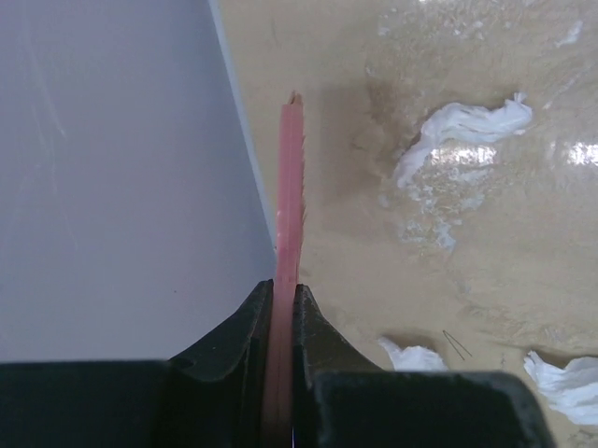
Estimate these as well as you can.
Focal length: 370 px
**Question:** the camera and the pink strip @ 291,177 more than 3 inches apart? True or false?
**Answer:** true

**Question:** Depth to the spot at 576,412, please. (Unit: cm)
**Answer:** 25.4 centimeters

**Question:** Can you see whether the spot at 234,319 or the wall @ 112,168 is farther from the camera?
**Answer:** the wall @ 112,168

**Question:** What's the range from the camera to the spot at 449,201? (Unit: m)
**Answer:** 0.253 meters

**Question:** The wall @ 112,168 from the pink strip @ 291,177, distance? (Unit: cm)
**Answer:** 16.4 centimeters

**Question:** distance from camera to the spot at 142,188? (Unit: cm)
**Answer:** 27.5 centimeters

